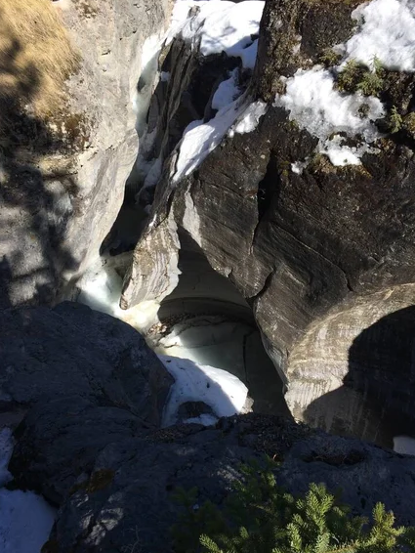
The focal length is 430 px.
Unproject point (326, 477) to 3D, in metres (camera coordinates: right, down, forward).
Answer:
(0.86, 1.46, 3.07)

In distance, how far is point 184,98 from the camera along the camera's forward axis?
9.77 metres

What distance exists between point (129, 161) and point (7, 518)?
7991 millimetres

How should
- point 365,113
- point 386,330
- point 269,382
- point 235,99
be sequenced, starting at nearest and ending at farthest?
point 365,113
point 386,330
point 235,99
point 269,382

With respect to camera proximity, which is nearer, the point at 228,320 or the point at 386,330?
the point at 386,330

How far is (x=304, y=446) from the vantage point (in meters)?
3.42

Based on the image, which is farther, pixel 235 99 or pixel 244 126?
pixel 235 99

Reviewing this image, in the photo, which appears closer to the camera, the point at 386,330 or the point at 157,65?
the point at 386,330

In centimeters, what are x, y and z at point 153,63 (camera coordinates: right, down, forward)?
(-151, -597, 1214)

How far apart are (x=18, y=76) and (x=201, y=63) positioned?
162 inches

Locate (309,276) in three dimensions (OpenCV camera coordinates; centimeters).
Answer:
(143, 1, 603)

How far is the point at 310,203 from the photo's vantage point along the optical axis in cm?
557

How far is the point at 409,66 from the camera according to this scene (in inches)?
193

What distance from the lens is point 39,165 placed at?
286 inches

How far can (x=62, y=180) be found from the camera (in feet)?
24.9

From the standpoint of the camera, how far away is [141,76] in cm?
1234

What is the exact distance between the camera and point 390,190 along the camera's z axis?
5020 mm

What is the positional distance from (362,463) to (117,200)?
8.17 metres

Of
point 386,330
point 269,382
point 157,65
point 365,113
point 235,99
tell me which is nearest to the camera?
point 365,113

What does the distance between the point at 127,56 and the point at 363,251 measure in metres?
8.23

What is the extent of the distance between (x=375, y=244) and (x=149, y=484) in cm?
380

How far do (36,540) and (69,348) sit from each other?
104 inches

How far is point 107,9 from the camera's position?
9.04 meters
